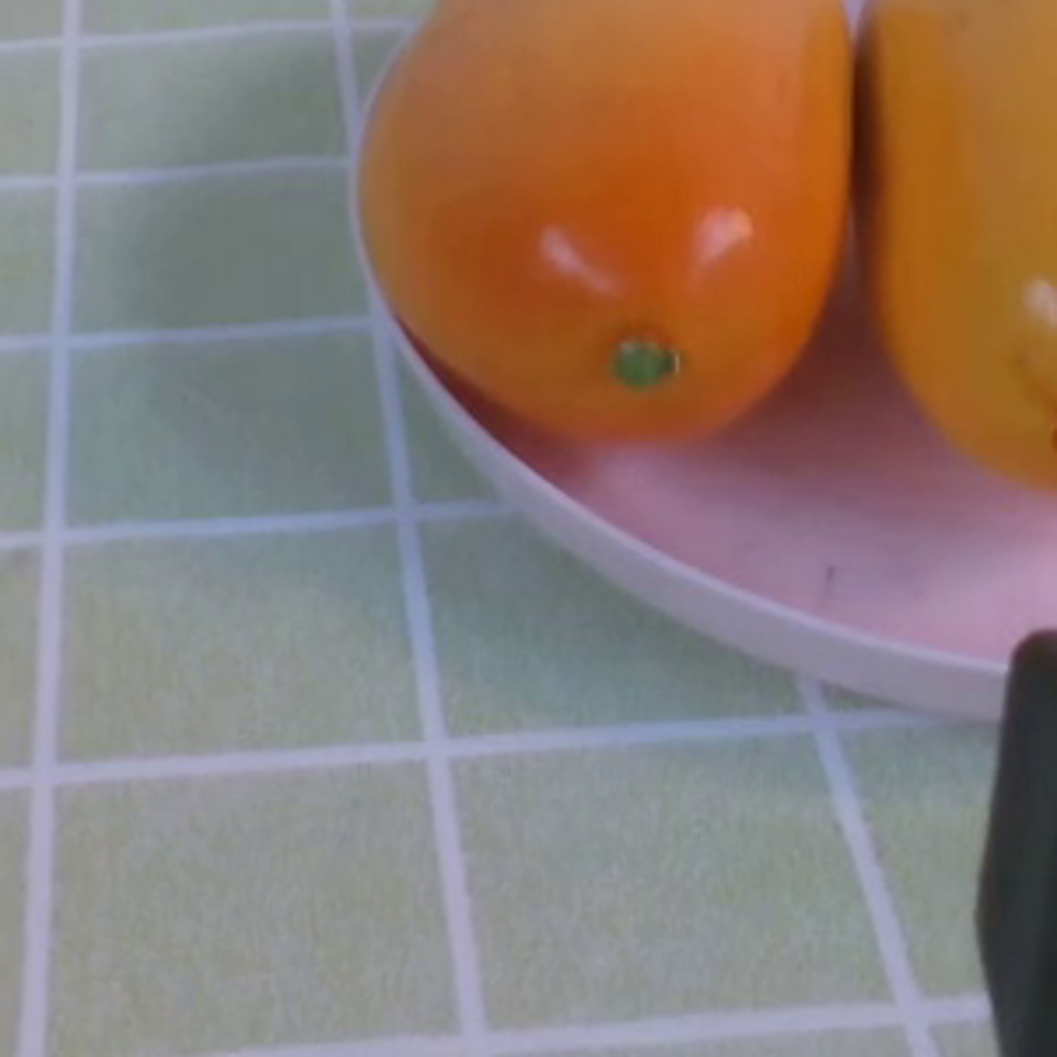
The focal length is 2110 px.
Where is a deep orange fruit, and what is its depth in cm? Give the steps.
Position in the image: (607, 138)
Edge pixels: (362, 145), (848, 145)
Size in the image = 848 - 362 = 486 px
Physical size: about 6.5 cm
Depth = focal length * physical size / size in the image = 2110 * 6.5 / 486 = 28.2 cm
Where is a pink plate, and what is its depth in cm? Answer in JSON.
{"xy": [824, 540], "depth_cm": 28.3}
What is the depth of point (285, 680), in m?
0.271
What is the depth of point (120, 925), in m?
0.245
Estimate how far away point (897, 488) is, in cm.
29.0
